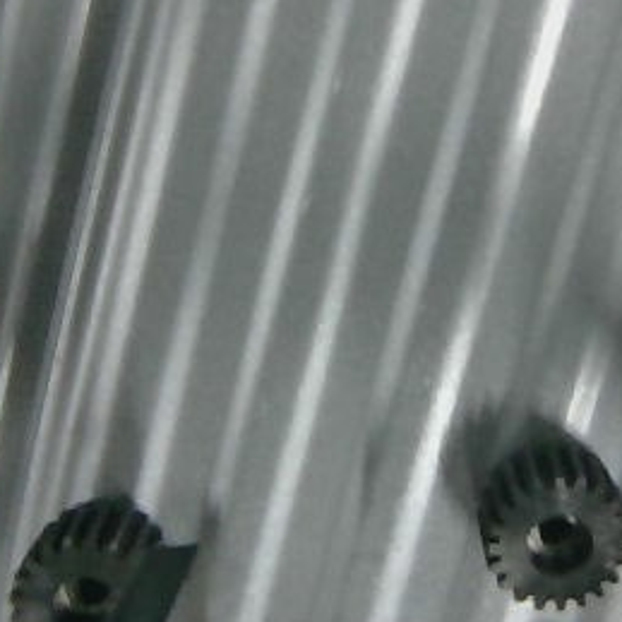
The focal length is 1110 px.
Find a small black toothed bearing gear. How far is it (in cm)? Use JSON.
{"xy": [558, 536], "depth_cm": 16.0}
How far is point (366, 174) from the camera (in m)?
0.161
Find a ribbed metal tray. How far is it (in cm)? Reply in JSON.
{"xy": [505, 32], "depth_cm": 15.7}
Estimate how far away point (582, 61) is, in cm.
15.7
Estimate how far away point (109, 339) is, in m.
0.165
